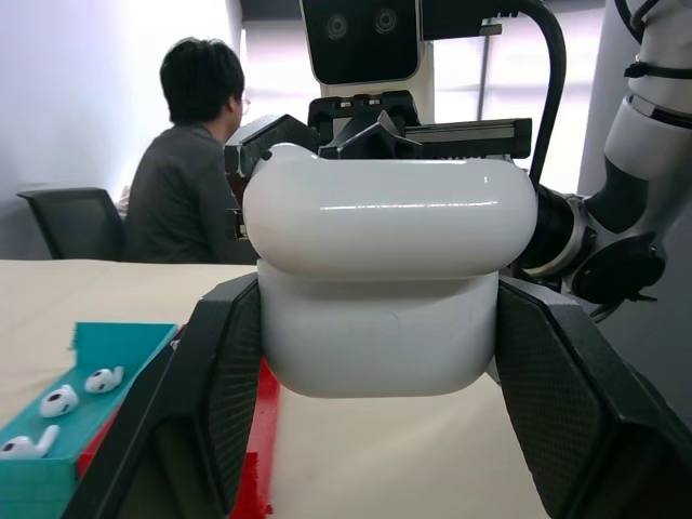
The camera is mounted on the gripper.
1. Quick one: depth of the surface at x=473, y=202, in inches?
2.8 inches.
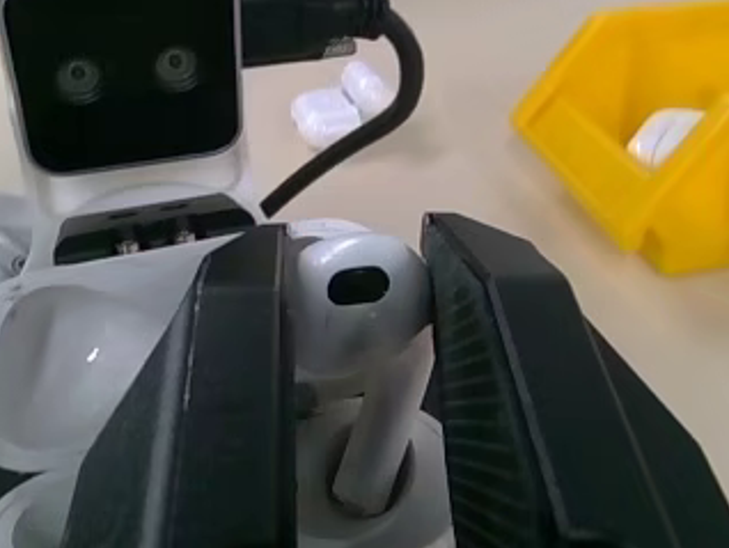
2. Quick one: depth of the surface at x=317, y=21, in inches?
6.7 inches.
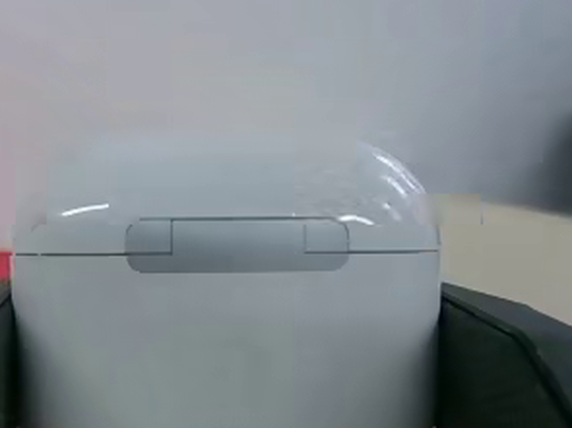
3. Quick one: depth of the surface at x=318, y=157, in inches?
3.6 inches.
